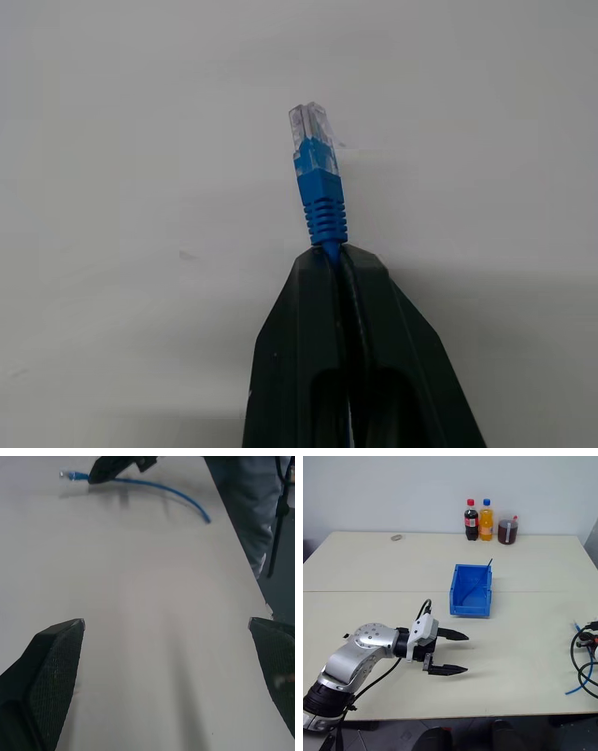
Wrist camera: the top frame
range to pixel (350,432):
69 mm.
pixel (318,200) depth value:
93 mm.
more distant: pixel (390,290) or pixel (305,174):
Pixel (305,174).
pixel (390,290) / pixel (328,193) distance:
32 mm.
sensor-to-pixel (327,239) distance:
91 mm.
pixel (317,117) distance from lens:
105 mm.
